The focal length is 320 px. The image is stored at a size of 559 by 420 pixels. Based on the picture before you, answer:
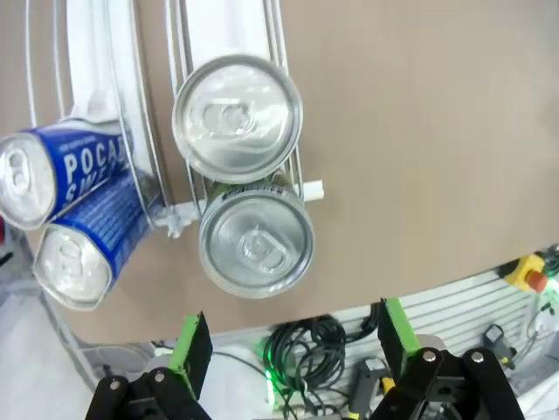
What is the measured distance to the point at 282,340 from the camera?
0.49 m

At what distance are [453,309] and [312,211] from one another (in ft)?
1.47

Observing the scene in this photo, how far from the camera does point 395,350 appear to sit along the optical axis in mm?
112

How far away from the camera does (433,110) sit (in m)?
0.28

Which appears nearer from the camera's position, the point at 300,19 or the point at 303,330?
the point at 300,19

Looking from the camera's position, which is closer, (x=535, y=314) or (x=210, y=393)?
(x=210, y=393)

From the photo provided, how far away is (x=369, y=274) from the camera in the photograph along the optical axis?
1.095 ft

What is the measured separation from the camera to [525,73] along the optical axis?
0.28m

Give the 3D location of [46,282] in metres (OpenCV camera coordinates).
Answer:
(-0.135, 0.039, 0.146)

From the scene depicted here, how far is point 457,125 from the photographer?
0.29 meters

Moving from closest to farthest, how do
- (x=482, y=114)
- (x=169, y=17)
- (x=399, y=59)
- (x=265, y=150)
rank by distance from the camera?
(x=265, y=150) → (x=169, y=17) → (x=399, y=59) → (x=482, y=114)

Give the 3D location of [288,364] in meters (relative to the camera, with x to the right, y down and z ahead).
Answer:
(0.014, 0.252, 0.498)

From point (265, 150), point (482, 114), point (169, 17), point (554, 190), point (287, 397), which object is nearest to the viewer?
point (265, 150)

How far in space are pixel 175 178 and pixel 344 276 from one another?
0.651 ft

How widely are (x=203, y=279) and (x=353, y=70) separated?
248 mm

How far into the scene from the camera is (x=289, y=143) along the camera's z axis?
13.5 cm

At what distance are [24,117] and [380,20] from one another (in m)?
0.36

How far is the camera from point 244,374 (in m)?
0.46

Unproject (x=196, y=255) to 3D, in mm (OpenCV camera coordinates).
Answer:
(-83, 39, 303)

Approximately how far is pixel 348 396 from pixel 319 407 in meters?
0.07

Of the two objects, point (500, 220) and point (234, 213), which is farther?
point (500, 220)

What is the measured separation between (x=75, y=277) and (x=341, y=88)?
253 mm

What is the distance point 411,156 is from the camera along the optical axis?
0.29m
